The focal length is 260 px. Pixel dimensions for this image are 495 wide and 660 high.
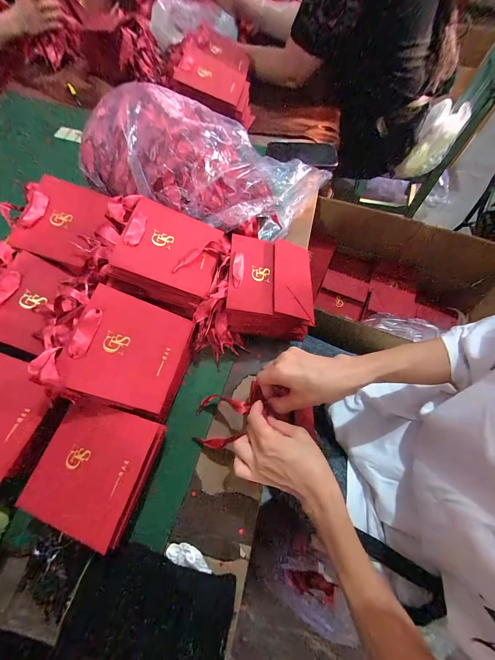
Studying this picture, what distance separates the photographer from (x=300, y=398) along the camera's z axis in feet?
1.07

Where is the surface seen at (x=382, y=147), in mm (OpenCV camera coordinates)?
(435, -587, 833)

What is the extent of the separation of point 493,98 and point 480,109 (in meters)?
0.03

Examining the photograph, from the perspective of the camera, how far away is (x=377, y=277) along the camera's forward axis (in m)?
0.80

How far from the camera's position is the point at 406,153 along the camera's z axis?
86.5cm

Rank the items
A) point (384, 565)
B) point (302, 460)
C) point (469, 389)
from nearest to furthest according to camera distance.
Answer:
point (302, 460) → point (469, 389) → point (384, 565)

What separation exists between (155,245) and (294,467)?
34.9 cm

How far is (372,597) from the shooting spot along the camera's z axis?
0.859ft

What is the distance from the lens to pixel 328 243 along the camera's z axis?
76.8 cm

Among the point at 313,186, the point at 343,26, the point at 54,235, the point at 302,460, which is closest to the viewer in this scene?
the point at 302,460

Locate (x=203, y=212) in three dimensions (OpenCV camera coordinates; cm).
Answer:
(-7.5, -20.1, 44.1)

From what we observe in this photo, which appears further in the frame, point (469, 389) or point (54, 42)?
point (54, 42)

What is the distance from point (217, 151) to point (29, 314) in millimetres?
388

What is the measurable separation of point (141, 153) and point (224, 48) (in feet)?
1.65

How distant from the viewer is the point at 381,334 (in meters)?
0.56

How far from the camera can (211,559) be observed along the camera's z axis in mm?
347

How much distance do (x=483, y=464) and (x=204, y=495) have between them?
34.0 centimetres

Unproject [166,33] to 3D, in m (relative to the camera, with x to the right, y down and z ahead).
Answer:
(-0.275, -1.012, 0.883)

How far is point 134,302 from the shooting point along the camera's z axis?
1.197 feet

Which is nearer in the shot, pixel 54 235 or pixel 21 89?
pixel 54 235

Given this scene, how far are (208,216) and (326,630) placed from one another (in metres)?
0.76

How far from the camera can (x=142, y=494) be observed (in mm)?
342
